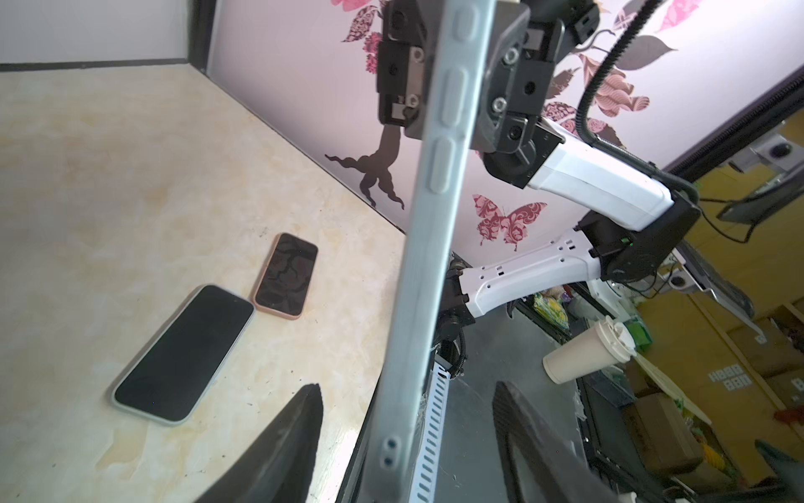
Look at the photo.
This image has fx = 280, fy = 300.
The arm's lateral step to align the jaws with the phone case located at column 121, row 405 is 276mm to the left.
In the gripper's forward direction, the gap from the tips to the phone case located at column 121, row 405 measures 119mm.
